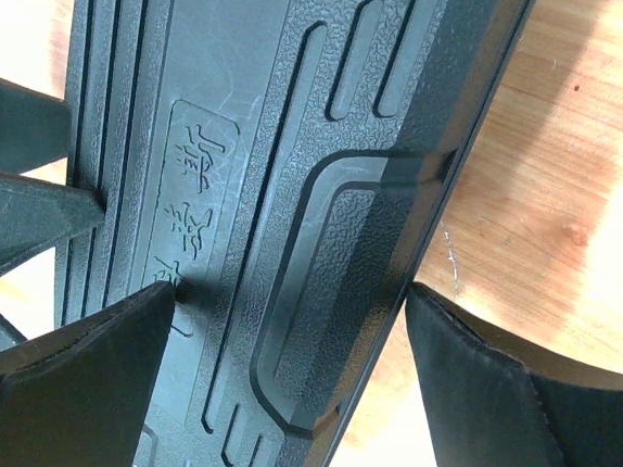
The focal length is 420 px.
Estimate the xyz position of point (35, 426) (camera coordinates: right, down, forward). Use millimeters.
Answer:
(-49, 34, 73)

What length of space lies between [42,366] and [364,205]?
0.256 ft

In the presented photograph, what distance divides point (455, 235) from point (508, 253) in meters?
0.02

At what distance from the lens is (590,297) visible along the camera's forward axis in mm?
149

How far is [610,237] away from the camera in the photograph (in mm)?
143

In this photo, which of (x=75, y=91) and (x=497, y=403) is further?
(x=75, y=91)

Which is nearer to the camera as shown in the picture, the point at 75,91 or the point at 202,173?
the point at 202,173

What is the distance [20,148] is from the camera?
0.22m

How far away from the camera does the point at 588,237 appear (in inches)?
5.74

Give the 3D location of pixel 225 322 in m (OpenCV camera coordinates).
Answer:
(-0.029, 0.029, 0.140)

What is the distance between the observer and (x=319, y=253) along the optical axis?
11.7 cm

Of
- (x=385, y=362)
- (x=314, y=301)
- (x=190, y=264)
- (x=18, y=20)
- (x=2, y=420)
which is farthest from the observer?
(x=18, y=20)

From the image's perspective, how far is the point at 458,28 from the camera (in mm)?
94

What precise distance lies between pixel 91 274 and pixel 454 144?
0.479 ft

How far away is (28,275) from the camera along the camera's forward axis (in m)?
0.32

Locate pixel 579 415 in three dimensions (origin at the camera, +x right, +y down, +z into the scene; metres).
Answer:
(0.036, 0.025, 0.057)

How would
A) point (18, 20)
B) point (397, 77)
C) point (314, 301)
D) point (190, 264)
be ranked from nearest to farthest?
point (397, 77)
point (314, 301)
point (190, 264)
point (18, 20)

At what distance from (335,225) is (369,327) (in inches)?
1.31

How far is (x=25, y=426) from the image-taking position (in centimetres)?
7.0

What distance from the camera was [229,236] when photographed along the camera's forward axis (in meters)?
0.13

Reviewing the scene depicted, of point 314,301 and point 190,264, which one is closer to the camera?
point 314,301

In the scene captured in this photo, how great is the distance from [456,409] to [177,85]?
0.400 feet

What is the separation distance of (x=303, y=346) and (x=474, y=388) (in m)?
0.05
